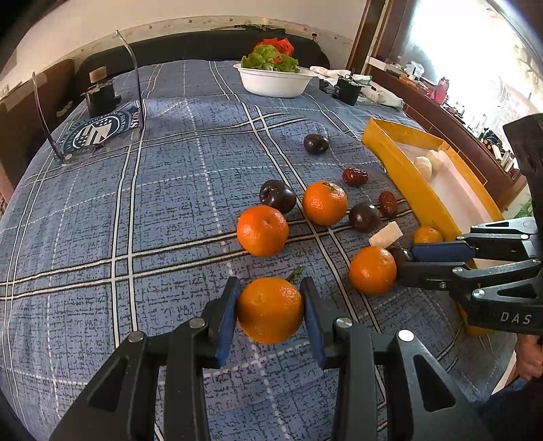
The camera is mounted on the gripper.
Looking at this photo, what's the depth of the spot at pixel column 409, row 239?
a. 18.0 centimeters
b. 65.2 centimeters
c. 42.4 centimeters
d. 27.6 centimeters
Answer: a
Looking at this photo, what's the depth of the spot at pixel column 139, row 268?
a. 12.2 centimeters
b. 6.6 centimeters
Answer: a
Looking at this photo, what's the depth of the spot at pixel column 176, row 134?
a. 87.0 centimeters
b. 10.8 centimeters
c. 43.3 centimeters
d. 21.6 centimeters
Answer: d
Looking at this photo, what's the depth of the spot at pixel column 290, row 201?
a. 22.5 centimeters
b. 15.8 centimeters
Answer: b
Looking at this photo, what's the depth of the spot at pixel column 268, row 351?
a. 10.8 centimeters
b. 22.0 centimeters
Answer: a
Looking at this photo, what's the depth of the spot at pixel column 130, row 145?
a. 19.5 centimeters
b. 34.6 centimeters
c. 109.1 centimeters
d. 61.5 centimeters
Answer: a
